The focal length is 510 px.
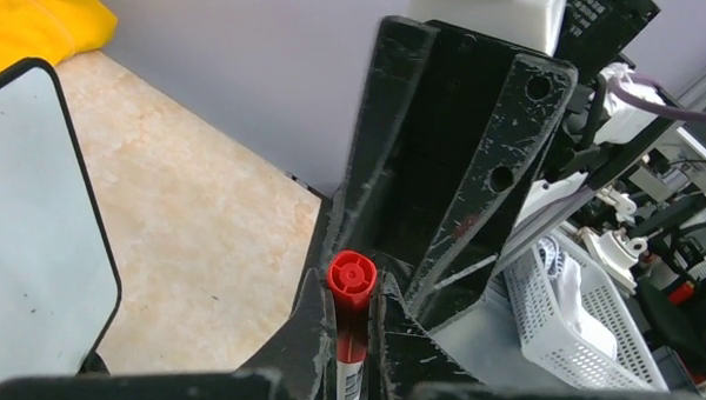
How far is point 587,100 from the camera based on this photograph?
32.4cm

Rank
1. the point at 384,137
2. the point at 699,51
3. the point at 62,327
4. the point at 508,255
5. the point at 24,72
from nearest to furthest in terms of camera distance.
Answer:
the point at 384,137 → the point at 24,72 → the point at 62,327 → the point at 699,51 → the point at 508,255

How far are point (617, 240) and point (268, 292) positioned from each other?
1.12 metres

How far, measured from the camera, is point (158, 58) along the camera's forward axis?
75.2 centimetres

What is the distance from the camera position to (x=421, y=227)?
20.8cm

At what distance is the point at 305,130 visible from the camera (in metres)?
0.79

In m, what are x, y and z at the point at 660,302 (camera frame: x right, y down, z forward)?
(2.076, 0.694, 3.371)

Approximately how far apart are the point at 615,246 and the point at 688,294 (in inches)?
122.61

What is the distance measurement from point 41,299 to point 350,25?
0.53 metres

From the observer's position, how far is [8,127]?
0.28 metres

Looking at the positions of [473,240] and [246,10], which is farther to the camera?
[246,10]

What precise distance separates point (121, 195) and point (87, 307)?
19.8 centimetres

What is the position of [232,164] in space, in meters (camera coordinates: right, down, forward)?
(-0.166, -0.049, 0.702)

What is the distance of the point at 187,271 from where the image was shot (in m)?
0.53

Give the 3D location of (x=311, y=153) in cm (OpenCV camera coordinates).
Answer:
(-6.6, -7.3, 81.1)

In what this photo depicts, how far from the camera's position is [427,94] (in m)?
0.19

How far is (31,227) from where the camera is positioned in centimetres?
29.9

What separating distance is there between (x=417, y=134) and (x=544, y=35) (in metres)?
0.06

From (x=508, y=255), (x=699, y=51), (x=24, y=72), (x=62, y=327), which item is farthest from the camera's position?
(x=508, y=255)

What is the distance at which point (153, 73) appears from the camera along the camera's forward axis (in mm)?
762

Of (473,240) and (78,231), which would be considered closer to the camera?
(473,240)

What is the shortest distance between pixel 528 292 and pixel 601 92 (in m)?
0.57

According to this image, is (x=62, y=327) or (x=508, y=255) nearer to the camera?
(x=62, y=327)
